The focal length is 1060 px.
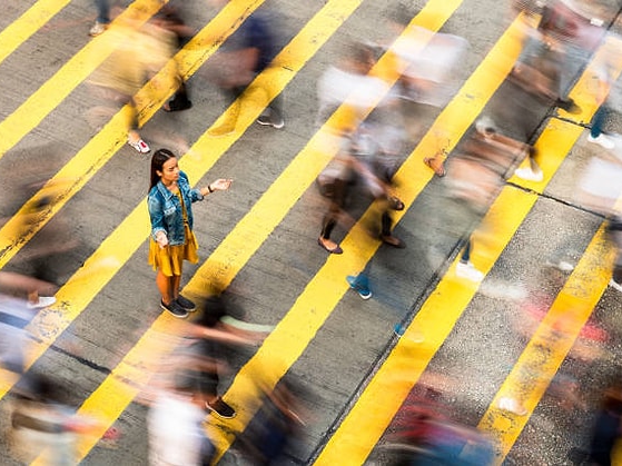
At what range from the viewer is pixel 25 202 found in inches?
440

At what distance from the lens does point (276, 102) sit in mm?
12130

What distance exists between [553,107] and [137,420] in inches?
242

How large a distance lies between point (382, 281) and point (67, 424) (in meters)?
3.33

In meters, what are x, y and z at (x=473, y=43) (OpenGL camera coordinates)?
(1.99, 2.32, -12.97)

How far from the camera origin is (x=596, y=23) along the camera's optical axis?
13279 millimetres

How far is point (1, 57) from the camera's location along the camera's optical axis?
41.6ft

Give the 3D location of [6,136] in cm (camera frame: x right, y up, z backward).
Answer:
(-341, 108, -1180)

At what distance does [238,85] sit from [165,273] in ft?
11.3

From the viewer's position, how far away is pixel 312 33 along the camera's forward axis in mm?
13040

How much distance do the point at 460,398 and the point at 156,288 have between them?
313cm

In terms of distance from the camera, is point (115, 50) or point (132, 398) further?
point (115, 50)

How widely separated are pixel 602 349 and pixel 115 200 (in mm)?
5171

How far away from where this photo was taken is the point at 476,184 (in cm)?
1150

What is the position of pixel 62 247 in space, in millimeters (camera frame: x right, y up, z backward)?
(-2518, -147, -10715)

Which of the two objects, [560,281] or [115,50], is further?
[115,50]

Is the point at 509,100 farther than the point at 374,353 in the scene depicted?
Yes

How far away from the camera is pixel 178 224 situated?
30.1 ft

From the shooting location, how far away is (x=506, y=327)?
10.2 meters

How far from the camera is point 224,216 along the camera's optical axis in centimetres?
1106

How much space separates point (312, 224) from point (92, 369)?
2.74 m
